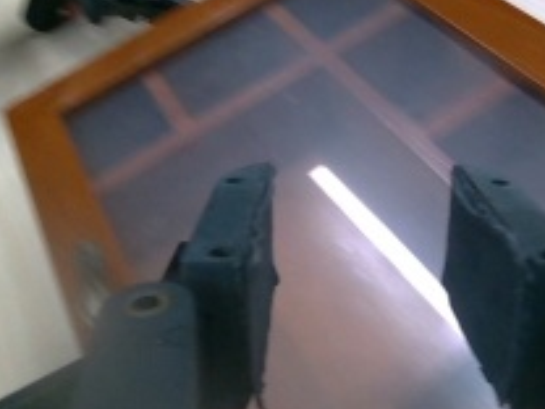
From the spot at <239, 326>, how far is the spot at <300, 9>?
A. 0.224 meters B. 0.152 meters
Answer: A
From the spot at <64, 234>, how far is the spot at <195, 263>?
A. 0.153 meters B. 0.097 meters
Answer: A
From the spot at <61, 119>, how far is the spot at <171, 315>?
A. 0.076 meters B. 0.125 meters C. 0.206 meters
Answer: C
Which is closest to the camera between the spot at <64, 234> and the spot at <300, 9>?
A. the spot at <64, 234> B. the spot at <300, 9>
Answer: A
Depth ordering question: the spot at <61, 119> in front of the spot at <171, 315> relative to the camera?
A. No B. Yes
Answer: A
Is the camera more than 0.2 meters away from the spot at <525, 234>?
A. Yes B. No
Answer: B
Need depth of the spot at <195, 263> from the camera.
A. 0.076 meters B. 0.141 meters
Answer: A
